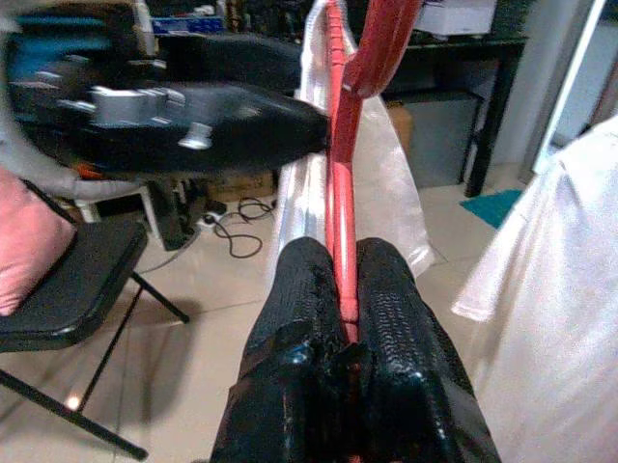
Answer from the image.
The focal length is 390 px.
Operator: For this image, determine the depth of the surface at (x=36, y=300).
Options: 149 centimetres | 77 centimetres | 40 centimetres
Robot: 77 centimetres
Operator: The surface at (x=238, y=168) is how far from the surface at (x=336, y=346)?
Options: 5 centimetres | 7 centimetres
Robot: 7 centimetres
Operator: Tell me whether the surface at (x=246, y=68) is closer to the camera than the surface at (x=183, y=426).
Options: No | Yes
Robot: Yes
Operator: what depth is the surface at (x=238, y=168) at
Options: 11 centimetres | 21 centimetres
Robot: 11 centimetres
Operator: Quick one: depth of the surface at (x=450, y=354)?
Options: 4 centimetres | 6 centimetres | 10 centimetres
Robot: 6 centimetres
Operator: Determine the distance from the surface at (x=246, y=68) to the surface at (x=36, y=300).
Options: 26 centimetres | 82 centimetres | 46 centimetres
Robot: 82 centimetres
